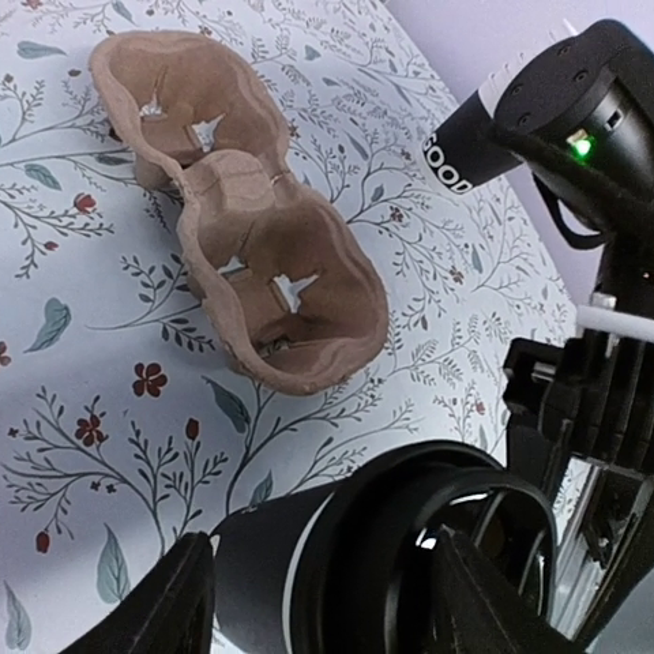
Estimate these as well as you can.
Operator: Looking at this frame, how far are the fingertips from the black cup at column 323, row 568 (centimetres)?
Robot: 0.3 centimetres
